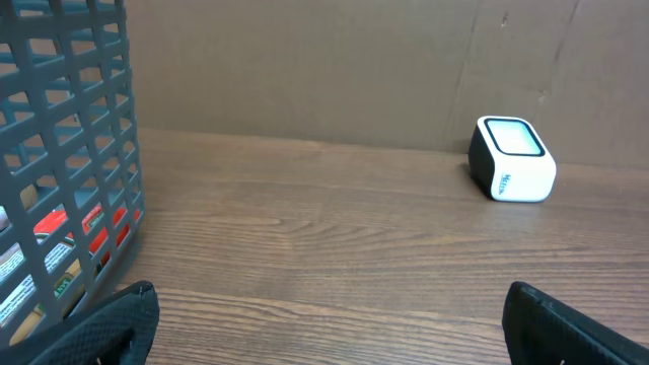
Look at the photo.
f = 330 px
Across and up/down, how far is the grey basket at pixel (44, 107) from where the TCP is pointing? left: 0.148 meters and up: 0.032 meters
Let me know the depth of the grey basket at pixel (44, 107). 0.172 meters
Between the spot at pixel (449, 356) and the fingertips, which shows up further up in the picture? the fingertips
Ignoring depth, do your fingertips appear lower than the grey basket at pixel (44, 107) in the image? yes
